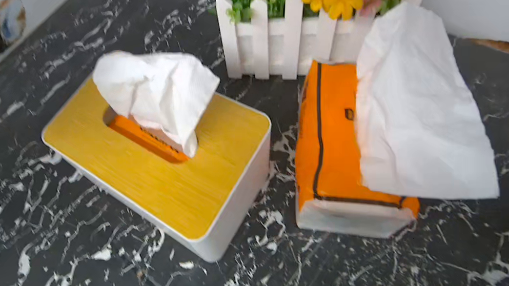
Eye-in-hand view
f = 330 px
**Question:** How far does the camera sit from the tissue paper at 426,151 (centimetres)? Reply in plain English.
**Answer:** Along the camera's viewing axis, the tissue paper at 426,151 is 25.4 centimetres out.

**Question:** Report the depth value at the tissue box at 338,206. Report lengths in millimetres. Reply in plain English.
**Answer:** The distance between the lens and the tissue box at 338,206 is 282 millimetres.

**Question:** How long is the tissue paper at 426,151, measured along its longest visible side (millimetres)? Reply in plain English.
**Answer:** The span of the tissue paper at 426,151 along its longest direction is 144 millimetres.

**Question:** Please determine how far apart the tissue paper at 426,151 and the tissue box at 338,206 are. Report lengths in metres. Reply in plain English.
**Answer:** distance from the tissue paper at 426,151 to the tissue box at 338,206 is roughly 0.077 metres

